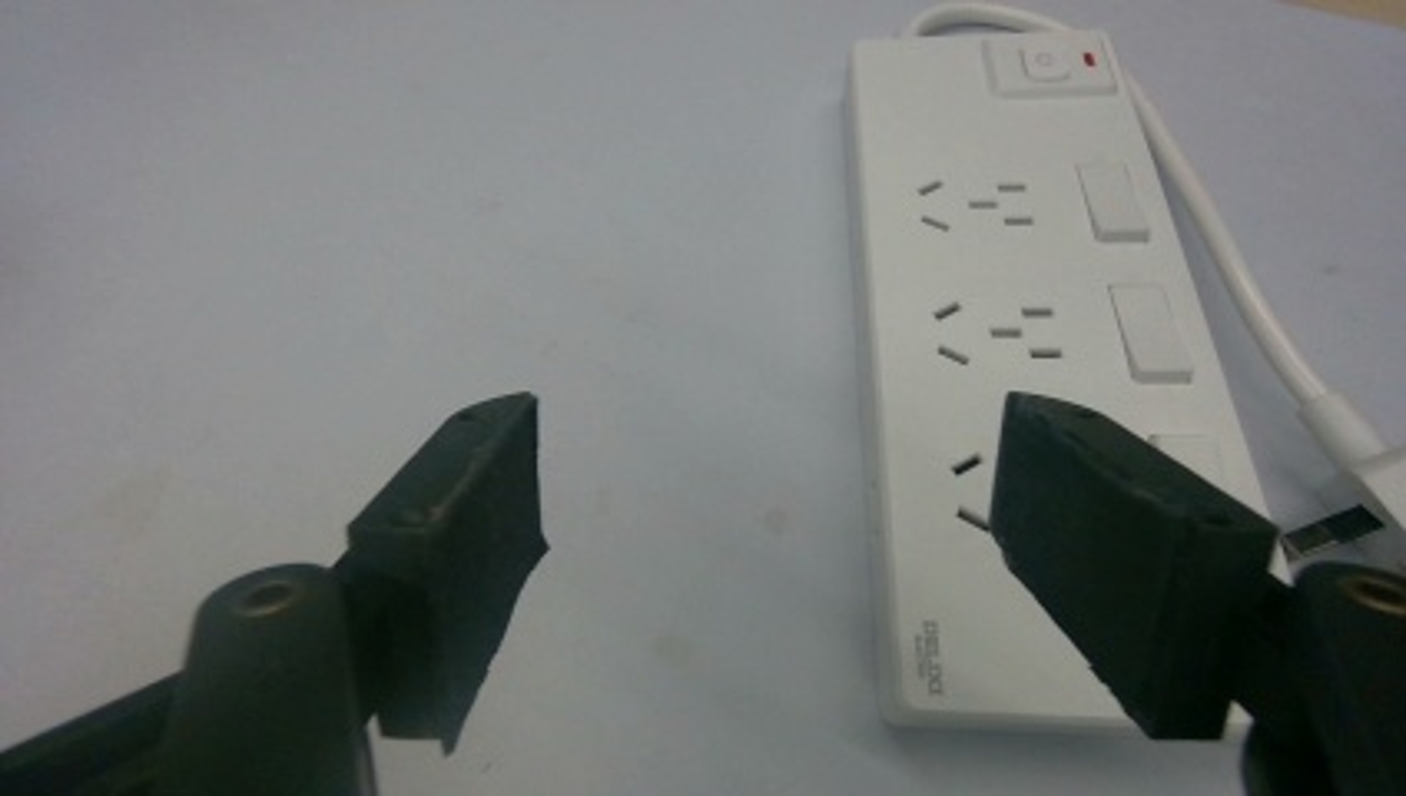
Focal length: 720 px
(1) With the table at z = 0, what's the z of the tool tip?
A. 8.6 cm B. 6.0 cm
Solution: A. 8.6 cm
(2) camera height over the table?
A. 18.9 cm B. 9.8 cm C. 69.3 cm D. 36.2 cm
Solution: A. 18.9 cm
